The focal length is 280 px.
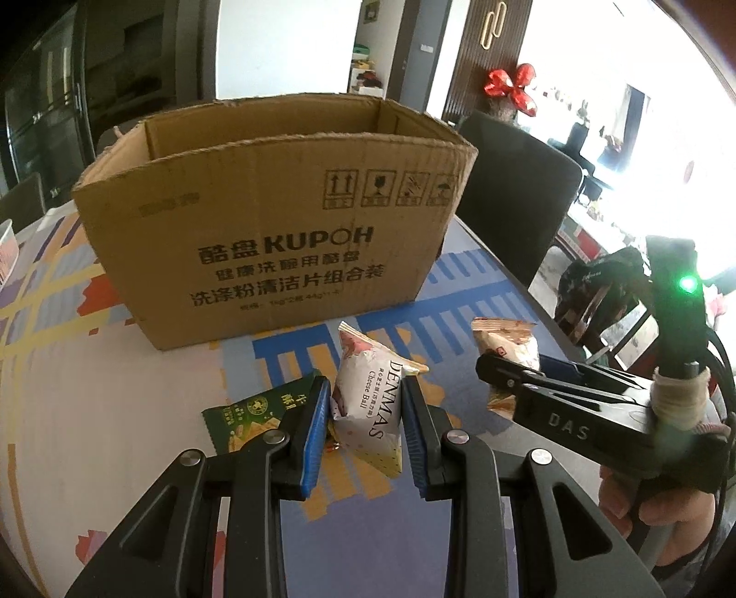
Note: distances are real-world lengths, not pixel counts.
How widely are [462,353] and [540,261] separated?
1.600 ft

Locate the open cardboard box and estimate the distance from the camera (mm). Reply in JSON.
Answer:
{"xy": [276, 225], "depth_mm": 139}

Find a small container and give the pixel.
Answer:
(7,248)

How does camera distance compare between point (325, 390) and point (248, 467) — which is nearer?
point (248, 467)

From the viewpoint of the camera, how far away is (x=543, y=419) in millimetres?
102

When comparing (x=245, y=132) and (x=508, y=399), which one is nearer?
(x=508, y=399)

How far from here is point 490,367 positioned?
16.5cm

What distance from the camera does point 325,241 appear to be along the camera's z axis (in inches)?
6.35

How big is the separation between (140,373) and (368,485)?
193 millimetres

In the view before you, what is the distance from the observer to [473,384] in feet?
0.696

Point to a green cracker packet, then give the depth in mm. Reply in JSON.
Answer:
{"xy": [251, 412], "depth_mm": 165}

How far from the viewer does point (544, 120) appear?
2193mm

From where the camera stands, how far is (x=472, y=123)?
59.6 centimetres

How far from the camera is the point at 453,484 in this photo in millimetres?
61

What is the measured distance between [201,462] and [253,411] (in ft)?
0.363

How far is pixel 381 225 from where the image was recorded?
0.539 ft

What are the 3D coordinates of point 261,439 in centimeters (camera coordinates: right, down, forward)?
(-3.0, 3.7, 7.3)

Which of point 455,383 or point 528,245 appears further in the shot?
point 528,245

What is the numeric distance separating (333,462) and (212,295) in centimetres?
13.2

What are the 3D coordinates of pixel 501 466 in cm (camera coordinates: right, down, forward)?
(3.9, 4.4, 6.5)
